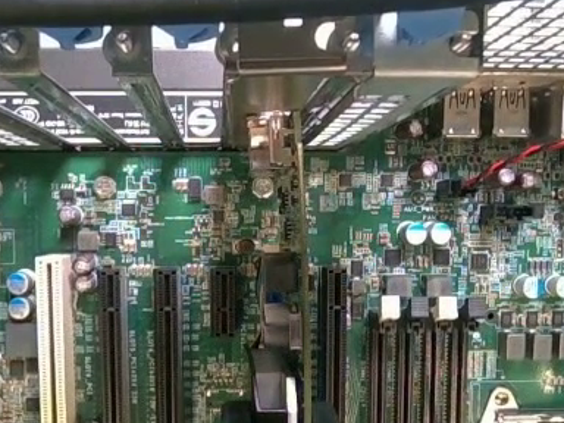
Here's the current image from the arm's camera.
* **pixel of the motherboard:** (456, 276)
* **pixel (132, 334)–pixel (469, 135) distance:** 141mm
